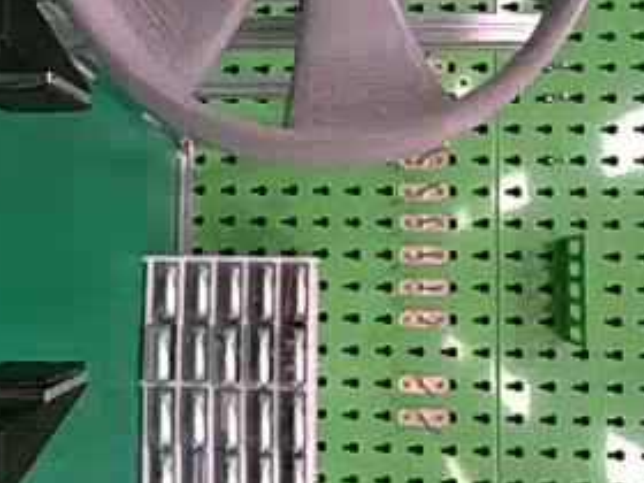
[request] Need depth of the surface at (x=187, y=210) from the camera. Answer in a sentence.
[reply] The surface at (x=187, y=210) has a depth from the camera of 78.3 centimeters.
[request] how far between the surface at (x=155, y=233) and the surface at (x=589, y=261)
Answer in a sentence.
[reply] In the real scene, the surface at (x=155, y=233) and the surface at (x=589, y=261) are separated by 60.9 centimeters, point to point.
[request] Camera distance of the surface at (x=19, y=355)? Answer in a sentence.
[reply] In camera coordinates, the surface at (x=19, y=355) has a depth of 39.1 centimeters.
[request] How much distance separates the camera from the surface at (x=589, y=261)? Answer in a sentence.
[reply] As far as I can tell, the surface at (x=589, y=261) is 70.4 centimeters from the camera.
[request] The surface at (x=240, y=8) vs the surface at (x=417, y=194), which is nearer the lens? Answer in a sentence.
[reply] In this photo, of the surface at (x=240, y=8) and the surface at (x=417, y=194), the one closer to the camera is the surface at (x=240, y=8).
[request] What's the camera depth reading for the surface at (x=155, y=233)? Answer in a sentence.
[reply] The surface at (x=155, y=233) appears at a camera distance of 68.6 centimeters.
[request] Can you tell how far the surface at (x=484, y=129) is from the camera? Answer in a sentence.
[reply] In camera coordinates, the surface at (x=484, y=129) has a depth of 78.8 centimeters.
